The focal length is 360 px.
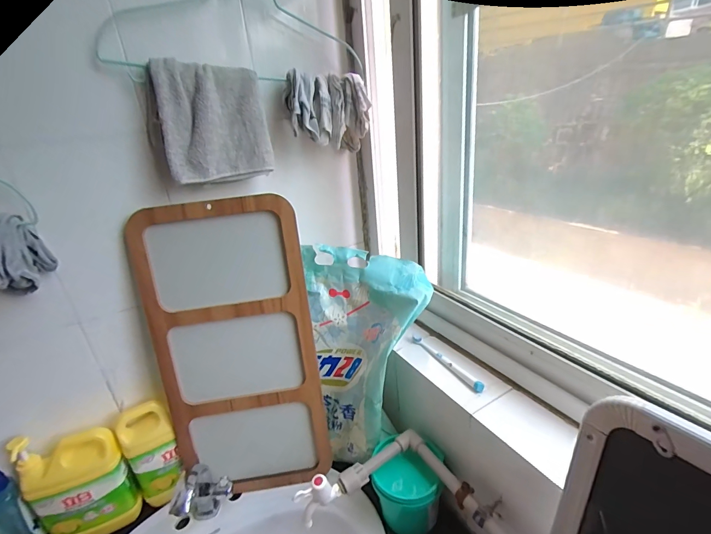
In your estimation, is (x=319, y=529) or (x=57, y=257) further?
(x=319, y=529)

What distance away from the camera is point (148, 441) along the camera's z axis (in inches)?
27.92

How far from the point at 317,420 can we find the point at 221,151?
0.544 metres

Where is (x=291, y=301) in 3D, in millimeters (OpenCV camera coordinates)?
(-119, 64, 668)

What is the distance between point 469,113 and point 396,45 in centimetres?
17.8

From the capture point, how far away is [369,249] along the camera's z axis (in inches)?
35.71

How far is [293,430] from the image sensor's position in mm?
735

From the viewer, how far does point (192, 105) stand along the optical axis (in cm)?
56.6

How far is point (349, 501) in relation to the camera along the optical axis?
2.171ft

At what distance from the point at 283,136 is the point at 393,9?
0.290 meters

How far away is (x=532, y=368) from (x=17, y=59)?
0.694 meters

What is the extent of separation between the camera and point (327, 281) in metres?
0.752

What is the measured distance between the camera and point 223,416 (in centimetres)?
71.5

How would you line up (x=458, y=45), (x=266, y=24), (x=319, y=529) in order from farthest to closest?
(x=319, y=529), (x=266, y=24), (x=458, y=45)

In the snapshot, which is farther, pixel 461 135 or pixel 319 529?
pixel 319 529

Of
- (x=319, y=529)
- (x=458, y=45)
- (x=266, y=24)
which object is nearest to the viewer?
(x=458, y=45)

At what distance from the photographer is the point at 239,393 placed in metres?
0.707

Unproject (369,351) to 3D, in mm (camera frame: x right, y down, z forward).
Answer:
(28, 172, 729)

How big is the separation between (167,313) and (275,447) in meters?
0.356

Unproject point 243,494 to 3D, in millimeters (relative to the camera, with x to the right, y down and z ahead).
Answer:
(-234, 474, 746)

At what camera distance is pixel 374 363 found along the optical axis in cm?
68.9

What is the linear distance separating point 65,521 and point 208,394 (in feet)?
1.128

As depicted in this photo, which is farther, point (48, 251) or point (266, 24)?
point (266, 24)
